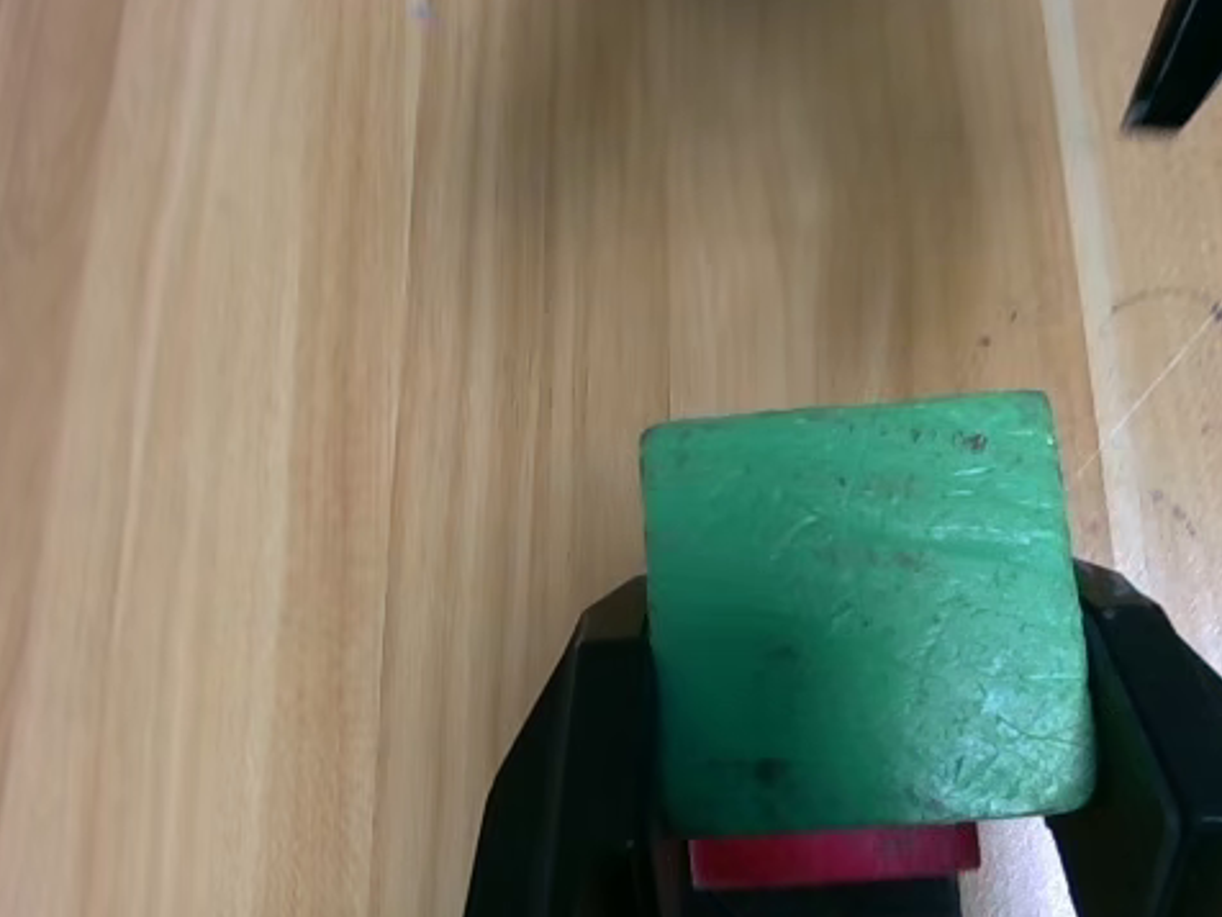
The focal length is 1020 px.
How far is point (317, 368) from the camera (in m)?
0.214
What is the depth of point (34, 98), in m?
0.242
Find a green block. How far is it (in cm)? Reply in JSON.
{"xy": [871, 640], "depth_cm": 10.0}
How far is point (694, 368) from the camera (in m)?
0.202
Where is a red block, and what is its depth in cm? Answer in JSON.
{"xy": [820, 859], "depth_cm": 10.2}
